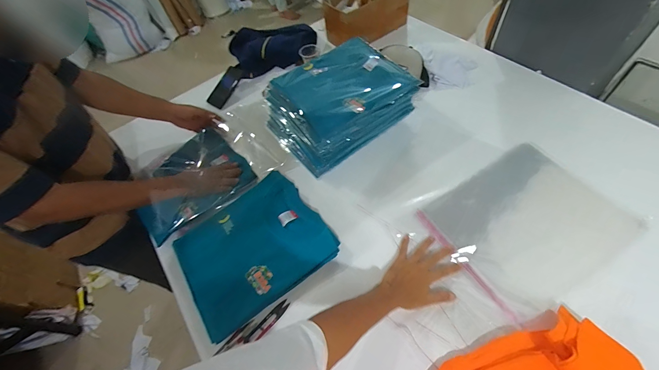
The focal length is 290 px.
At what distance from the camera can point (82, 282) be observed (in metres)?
1.687

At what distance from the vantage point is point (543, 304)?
58.3 cm

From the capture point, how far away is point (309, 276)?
66.4 cm

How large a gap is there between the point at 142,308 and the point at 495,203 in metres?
1.883

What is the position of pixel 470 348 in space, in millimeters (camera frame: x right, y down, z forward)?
(267, 311, 545)

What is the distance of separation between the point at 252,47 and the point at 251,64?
0.057m

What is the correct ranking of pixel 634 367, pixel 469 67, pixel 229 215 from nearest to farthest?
1. pixel 634 367
2. pixel 229 215
3. pixel 469 67

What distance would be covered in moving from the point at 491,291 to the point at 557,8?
78.5cm

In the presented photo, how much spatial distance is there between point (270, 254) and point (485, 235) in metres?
0.503

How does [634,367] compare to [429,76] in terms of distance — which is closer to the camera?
[634,367]

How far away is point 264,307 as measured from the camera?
63.4 centimetres

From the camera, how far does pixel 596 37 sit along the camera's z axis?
761mm

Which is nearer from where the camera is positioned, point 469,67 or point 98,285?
point 469,67

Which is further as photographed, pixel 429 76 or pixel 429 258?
pixel 429 76

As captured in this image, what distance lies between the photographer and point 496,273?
2.033ft

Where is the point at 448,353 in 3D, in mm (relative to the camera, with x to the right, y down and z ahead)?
(229, 325, 554)

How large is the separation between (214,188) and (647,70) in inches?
51.16

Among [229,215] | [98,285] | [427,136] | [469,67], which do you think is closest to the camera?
[229,215]

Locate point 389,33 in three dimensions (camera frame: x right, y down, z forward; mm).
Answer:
(235, -600, 1135)

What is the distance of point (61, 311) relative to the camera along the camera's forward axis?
4.869ft

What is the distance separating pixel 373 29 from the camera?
1.093 meters

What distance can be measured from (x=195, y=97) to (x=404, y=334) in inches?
39.06

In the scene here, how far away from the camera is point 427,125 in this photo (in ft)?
2.876
